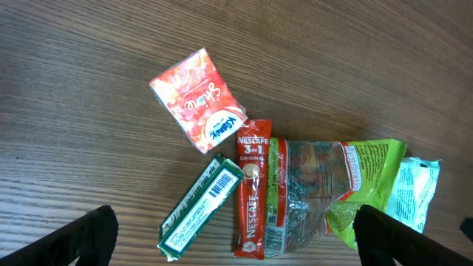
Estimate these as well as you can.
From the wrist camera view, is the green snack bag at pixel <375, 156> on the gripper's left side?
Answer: No.
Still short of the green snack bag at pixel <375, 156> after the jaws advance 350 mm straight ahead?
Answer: No.
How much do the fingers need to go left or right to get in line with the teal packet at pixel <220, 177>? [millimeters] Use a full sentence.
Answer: Lining my fingers up with the teal packet at pixel <220, 177> takes a sideways move of 14 mm to the left.
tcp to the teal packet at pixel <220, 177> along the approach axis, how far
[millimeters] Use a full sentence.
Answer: For the fingertips to be even with the teal packet at pixel <220, 177>, the arm must advance 100 mm.
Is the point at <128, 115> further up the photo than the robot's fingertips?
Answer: Yes.
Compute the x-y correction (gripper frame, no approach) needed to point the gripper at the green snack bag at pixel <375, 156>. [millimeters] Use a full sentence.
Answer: Aligning the claw with the green snack bag at pixel <375, 156> in the gripper's own frame takes 151 mm to the right and 64 mm down.
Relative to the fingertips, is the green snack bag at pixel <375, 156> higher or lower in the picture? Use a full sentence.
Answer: The green snack bag at pixel <375, 156> is higher in the picture.
